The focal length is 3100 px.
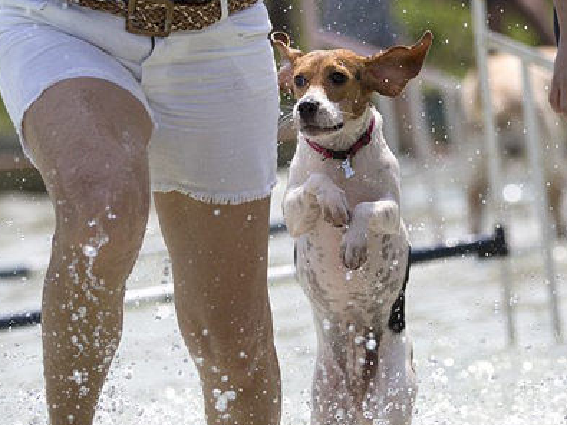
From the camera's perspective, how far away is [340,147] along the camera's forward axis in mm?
7709

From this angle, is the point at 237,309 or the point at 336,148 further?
the point at 336,148

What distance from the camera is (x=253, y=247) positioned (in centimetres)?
653

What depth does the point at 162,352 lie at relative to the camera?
37.7ft

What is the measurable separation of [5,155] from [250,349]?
16583mm

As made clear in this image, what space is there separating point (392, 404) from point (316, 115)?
28.8 inches

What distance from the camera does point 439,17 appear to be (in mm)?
26968

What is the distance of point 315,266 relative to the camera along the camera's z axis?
7730mm

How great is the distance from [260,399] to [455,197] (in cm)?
1193

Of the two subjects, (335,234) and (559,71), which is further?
(335,234)

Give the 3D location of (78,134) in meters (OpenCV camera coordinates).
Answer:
(-0.39, -0.15, 5.86)

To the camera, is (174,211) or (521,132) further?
(521,132)

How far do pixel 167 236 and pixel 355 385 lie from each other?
1.36 m

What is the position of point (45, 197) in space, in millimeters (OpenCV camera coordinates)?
(-1679, -107, 21892)

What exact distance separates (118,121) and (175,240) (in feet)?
1.93

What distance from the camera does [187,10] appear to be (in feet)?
20.3

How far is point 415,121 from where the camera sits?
48.5 ft

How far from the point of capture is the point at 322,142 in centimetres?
768

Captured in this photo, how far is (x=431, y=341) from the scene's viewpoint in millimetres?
11183

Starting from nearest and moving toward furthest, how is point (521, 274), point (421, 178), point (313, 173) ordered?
1. point (313, 173)
2. point (521, 274)
3. point (421, 178)

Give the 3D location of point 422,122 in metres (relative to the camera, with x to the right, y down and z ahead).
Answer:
(0.69, -0.44, 15.34)

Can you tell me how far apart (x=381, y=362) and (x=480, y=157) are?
292 inches

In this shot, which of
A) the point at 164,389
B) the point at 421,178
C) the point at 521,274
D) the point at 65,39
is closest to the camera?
the point at 65,39
